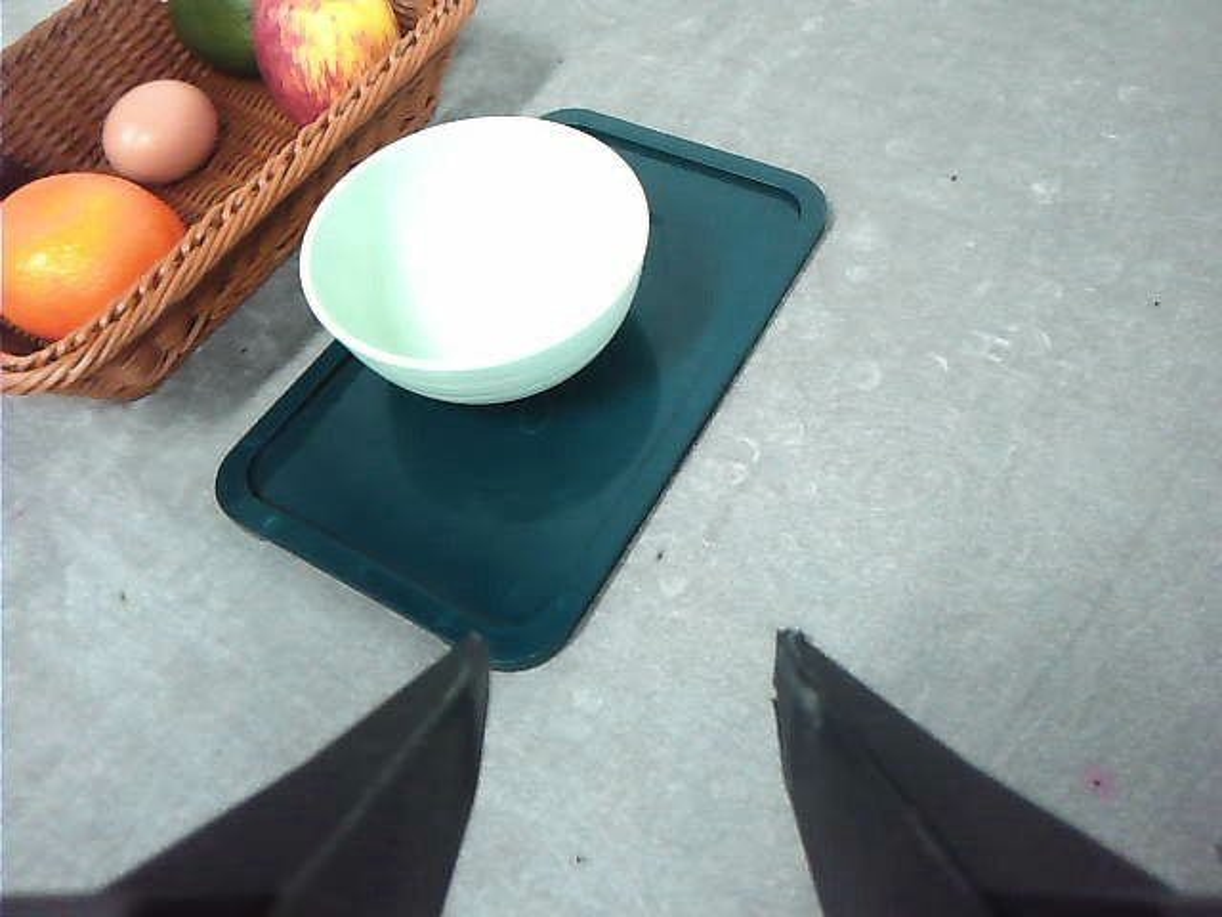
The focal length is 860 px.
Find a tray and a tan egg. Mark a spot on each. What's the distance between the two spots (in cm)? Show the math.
Tray: at (485, 520), depth ≈ 33.1 cm
Tan egg: at (163, 125), depth ≈ 41.5 cm
Gap in the image plane ≈ 24.8 cm
Depth gap = 41.5 - 33.1 = 8.4 cm
Straight-line distance = √(gap in the image plane² + depth gap²) = √(24.8² + 8.4²) = 26.2 cm
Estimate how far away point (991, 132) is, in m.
0.426
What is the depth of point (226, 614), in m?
0.323
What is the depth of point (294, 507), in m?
0.342
